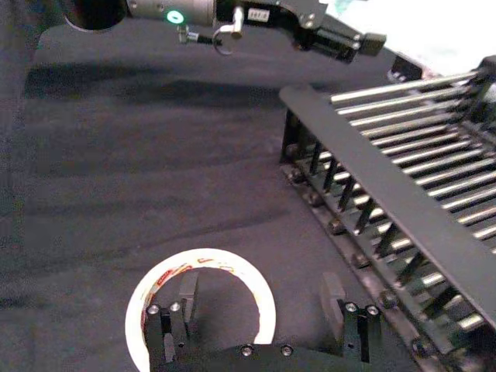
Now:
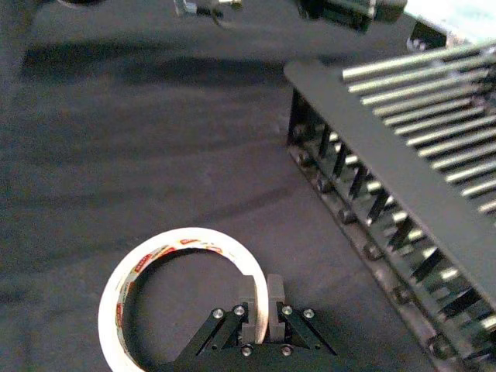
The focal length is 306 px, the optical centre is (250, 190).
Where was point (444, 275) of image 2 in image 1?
[425, 281]
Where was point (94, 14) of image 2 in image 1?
[96, 38]
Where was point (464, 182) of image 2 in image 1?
[445, 198]
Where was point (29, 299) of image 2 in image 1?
[32, 303]
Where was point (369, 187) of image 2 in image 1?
[356, 201]
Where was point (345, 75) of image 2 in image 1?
[333, 100]
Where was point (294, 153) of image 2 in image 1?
[286, 170]
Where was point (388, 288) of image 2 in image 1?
[375, 293]
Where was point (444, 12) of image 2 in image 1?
[420, 48]
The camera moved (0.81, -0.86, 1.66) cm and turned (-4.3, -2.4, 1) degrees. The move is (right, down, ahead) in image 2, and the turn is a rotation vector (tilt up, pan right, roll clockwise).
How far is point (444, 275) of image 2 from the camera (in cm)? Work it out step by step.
Same point in image 1: (425, 281)
Lens distortion: small
With the camera's turn undone = (425, 281) rotated by (4.3, 2.4, -1) degrees = (440, 255)
Parallax in y = 255 - 275 = -20 px
Pixels from centre = 255 - 190 = 65 px
Depth = (focal length * move down - pixels from centre * move ahead) / parallax = (306 * (-0.86) - 65 * 1.66) / (-20) = (-263.16 - 107.9) / (-20) = -371.06 / (-20) = 18.6 cm
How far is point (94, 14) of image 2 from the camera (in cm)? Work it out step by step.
Same point in image 1: (96, 38)
Lens distortion: small
With the camera's turn undone = (96, 38) rotated by (4.3, 2.4, -1) degrees = (103, 14)
Parallax in x = 103 - 94 = 9 px, too small to triangulate
Estimated depth: about 53.3 cm
